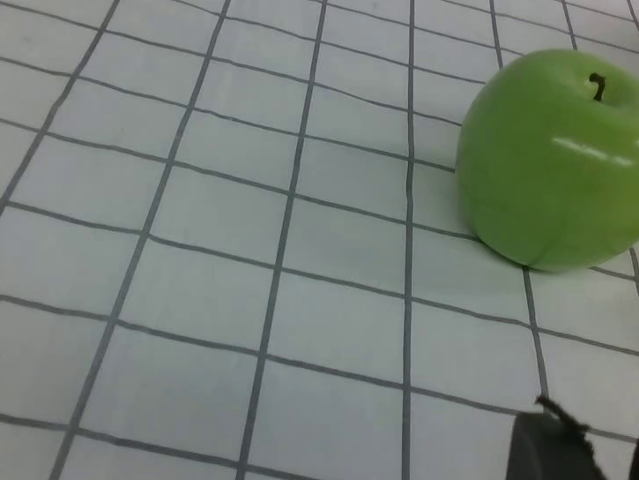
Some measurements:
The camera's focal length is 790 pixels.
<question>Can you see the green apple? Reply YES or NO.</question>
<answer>YES</answer>
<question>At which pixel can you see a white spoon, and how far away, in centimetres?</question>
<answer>I can't tell, because I don't see any white spoon.</answer>
